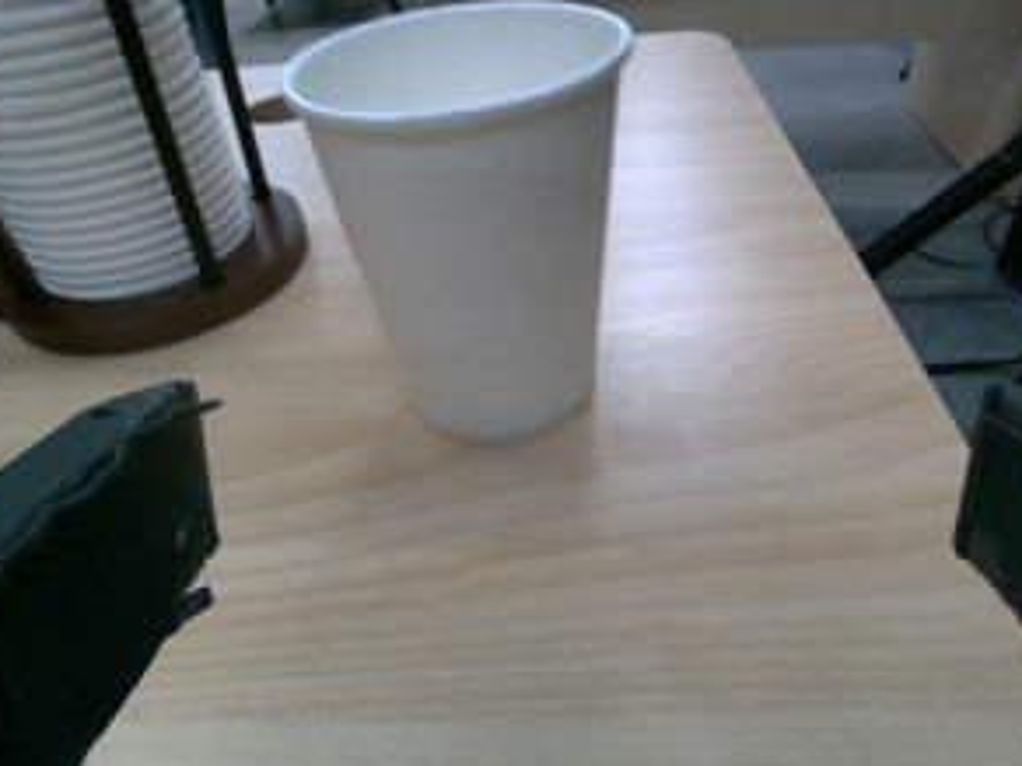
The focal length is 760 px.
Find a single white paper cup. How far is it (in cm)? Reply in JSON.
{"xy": [467, 208], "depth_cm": 14.8}
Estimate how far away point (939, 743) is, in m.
0.131
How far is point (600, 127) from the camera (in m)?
0.154
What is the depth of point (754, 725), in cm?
13.6
